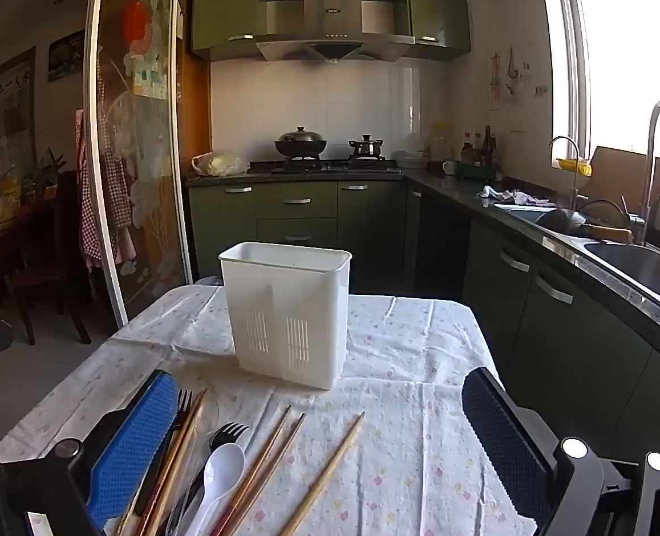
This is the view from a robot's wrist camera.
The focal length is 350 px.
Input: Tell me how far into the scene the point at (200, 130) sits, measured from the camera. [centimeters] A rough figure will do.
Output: 210 cm
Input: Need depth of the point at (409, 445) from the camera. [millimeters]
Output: 318 mm
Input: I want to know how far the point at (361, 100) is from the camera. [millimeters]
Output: 2279 mm
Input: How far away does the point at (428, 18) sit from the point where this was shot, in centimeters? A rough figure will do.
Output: 173 cm
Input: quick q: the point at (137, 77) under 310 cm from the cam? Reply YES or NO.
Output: YES
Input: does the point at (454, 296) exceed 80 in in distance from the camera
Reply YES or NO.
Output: NO
